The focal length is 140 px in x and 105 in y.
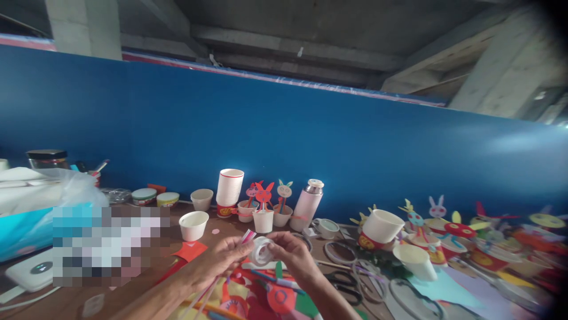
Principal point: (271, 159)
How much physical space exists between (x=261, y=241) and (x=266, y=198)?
19.9 centimetres

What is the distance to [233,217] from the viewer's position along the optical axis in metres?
0.495

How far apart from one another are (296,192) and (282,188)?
11.2cm

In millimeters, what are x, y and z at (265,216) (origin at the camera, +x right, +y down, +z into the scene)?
(-20, 232, 429)

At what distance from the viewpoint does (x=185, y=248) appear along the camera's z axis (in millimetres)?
353

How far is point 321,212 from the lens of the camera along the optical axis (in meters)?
0.571

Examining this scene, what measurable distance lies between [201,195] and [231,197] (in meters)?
0.108

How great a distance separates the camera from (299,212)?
459 millimetres

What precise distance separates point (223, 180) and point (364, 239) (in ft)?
1.627

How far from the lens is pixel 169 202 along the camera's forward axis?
0.483 m

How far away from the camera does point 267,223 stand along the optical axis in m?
0.430

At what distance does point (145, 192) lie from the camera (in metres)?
0.491

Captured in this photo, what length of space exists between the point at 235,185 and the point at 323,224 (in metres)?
0.350

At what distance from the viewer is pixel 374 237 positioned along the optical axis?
40.5cm

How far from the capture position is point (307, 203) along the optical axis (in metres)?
0.439

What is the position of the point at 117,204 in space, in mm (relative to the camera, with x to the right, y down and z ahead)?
(-524, 202, 471)

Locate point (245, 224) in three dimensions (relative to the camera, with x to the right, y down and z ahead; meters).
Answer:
(-0.092, 0.292, 0.471)
